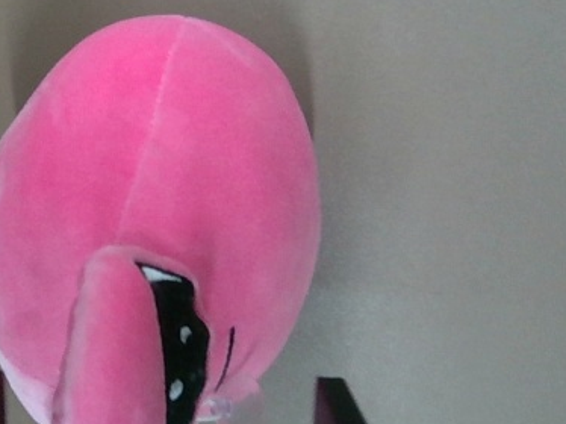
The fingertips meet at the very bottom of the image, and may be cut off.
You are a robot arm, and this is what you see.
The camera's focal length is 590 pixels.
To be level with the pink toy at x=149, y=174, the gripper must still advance 22 millimetres.
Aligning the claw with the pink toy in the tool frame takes 4 millimetres to the left and 67 millimetres up.
